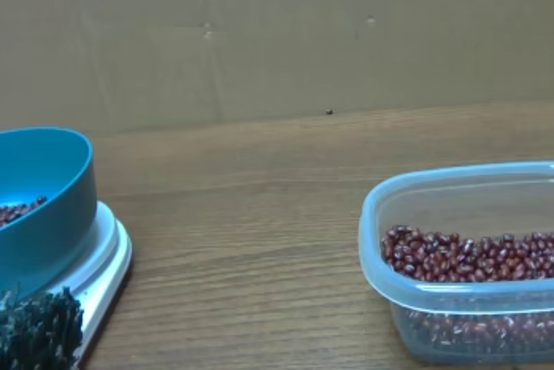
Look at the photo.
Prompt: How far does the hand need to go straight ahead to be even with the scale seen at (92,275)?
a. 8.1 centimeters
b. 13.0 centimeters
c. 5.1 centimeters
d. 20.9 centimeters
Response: d. 20.9 centimeters

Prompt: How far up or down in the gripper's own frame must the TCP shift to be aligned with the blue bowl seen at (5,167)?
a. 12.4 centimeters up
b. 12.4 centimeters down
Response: b. 12.4 centimeters down

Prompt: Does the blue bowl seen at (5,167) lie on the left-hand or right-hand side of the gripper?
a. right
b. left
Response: b. left

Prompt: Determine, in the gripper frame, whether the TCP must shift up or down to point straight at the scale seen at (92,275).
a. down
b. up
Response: a. down

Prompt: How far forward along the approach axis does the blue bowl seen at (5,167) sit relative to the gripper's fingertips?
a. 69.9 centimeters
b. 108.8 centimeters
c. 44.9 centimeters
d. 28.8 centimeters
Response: d. 28.8 centimeters

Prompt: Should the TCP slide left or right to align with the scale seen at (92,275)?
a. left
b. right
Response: a. left

